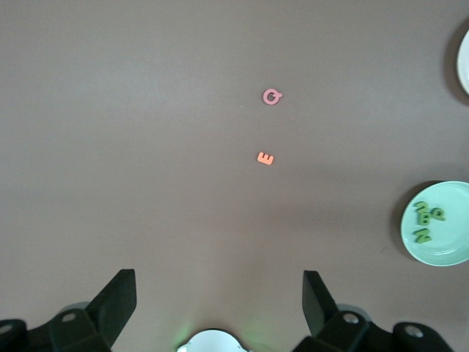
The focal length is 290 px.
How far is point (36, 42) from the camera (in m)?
0.600
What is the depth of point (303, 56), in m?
0.591
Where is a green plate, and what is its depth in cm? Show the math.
Position in the image: (447, 249)
Opposite edges: (434, 185), (434, 265)
Size in pixels = 265 - 185 = 80 px
Physical size ~ 18.6 cm
Distance = focal length * physical size / size in pixels = 290 * 18.6 / 80 = 67.4 cm
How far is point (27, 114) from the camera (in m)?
0.630
